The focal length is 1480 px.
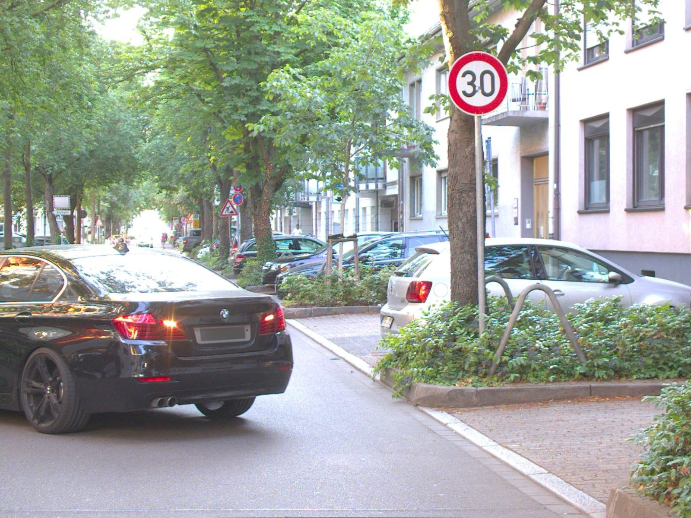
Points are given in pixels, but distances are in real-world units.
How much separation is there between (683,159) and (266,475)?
17837 mm

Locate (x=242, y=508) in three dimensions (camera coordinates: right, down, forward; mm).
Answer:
(-573, 1386, 8267)

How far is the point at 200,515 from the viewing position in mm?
8103

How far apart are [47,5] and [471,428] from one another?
87.8ft

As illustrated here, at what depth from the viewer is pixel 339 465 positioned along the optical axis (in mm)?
9935

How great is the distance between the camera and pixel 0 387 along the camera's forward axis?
11.8m

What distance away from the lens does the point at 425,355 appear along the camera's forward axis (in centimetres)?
1417

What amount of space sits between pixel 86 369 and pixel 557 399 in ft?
14.5

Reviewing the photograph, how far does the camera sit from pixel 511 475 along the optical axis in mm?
9715

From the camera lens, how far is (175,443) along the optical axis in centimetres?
1083

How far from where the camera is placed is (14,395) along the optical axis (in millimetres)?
11807

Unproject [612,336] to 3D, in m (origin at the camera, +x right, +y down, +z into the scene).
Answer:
(2.61, 0.76, 14.53)

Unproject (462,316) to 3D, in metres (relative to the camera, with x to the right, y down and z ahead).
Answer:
(1.14, 0.56, 14.48)

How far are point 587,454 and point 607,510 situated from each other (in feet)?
6.65

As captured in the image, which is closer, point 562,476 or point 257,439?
point 562,476

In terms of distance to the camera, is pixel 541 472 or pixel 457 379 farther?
pixel 457 379

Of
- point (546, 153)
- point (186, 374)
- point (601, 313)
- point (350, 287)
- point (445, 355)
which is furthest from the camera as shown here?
point (546, 153)

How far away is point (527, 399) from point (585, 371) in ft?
2.70

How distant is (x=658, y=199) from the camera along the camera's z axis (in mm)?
28411

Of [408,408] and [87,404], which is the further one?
[408,408]

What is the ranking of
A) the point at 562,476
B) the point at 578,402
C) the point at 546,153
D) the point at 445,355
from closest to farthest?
the point at 562,476 < the point at 578,402 < the point at 445,355 < the point at 546,153

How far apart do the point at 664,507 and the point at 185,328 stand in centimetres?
446

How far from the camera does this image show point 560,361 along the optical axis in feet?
45.6
